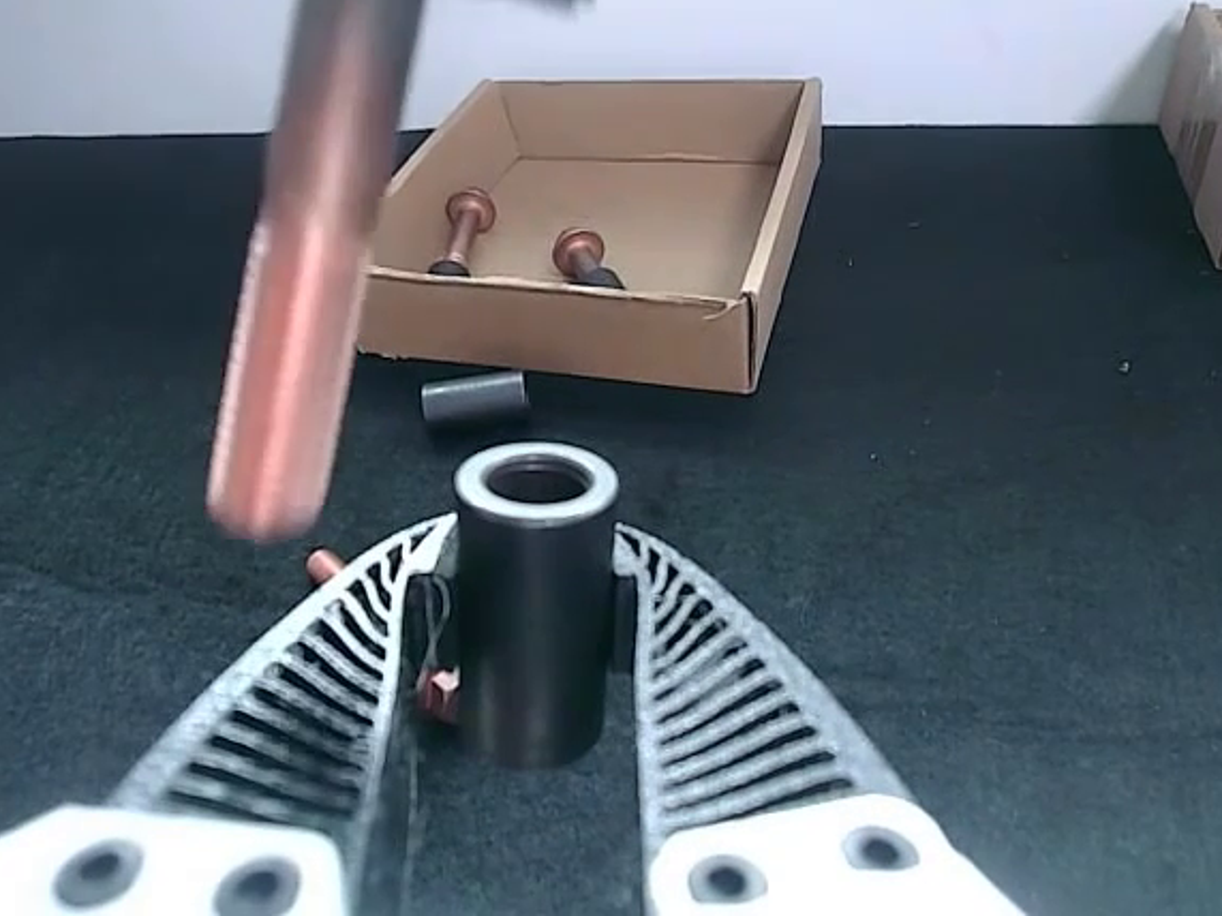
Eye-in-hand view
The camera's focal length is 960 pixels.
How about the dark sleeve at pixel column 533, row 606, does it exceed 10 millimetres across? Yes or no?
Yes
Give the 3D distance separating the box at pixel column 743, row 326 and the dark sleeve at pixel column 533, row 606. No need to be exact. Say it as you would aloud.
Two hundred one millimetres
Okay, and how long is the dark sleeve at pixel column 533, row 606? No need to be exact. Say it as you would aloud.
Forty-one millimetres
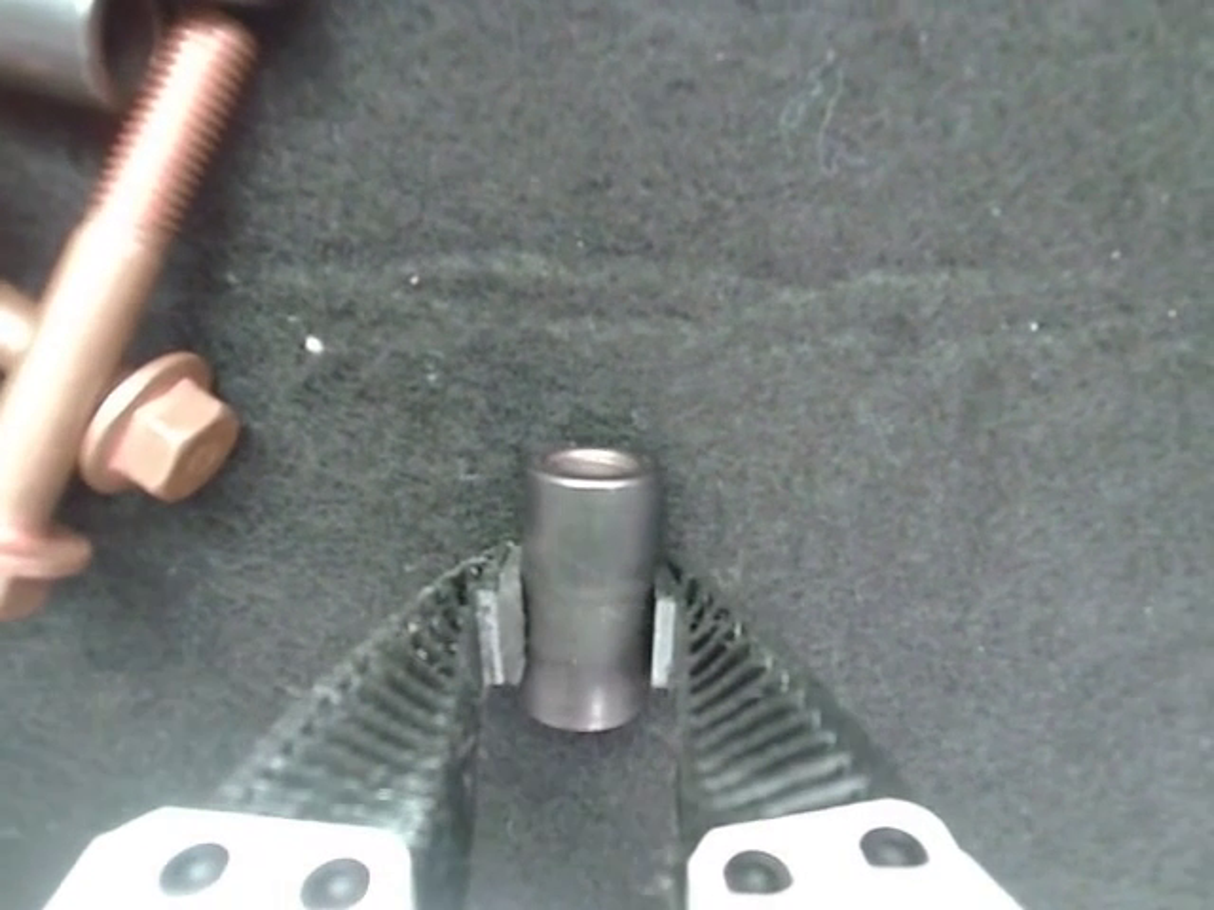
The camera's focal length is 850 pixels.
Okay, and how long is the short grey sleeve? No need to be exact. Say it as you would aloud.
Thirty-eight millimetres
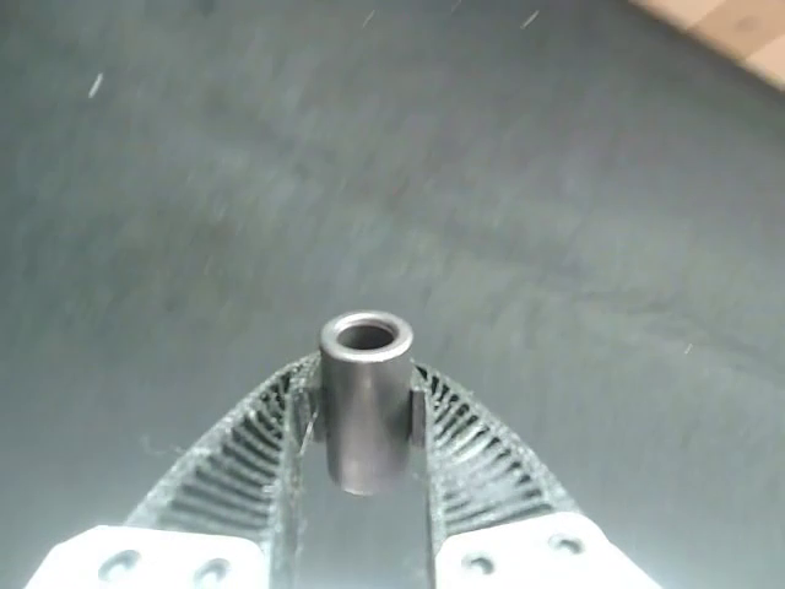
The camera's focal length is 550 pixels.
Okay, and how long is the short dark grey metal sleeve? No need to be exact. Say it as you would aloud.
Forty-three millimetres
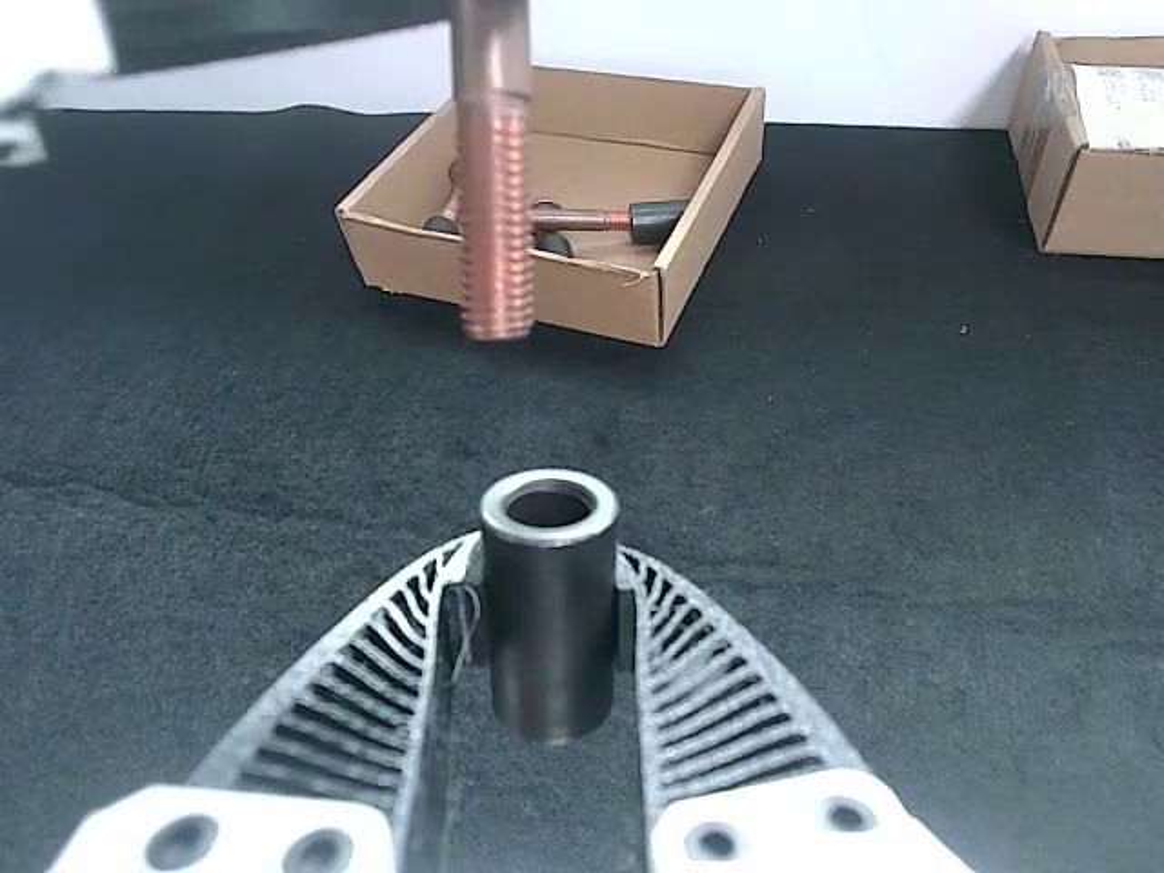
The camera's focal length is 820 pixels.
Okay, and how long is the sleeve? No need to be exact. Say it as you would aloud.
Forty-two millimetres
